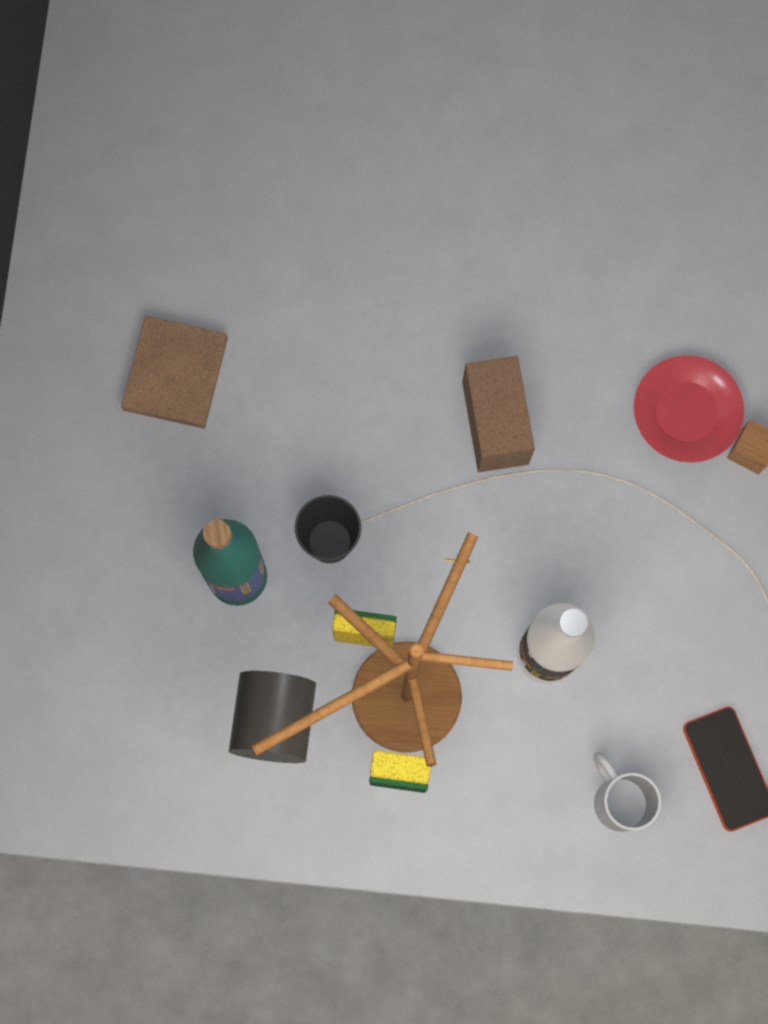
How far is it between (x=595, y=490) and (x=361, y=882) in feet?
1.896

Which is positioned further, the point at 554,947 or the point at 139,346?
the point at 554,947

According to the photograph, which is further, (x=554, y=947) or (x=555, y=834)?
(x=554, y=947)

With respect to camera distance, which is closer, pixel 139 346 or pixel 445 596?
pixel 445 596

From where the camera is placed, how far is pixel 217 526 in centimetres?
191.7

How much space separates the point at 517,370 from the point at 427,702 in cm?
43.0

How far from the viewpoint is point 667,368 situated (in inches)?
88.74

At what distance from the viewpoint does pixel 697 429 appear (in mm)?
2248

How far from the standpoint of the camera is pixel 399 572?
2.213m

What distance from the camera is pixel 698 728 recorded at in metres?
2.169

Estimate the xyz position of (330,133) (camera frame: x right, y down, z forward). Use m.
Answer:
(-0.072, -0.508, 2.329)

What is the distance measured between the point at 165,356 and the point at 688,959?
1492 millimetres

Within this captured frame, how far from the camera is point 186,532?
2222 mm

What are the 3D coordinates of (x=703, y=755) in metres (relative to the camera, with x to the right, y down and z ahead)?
(0.398, 0.303, 2.162)

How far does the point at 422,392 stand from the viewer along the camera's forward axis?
226.0 cm

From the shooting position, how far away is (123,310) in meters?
2.279

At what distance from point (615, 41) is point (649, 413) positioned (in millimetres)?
524
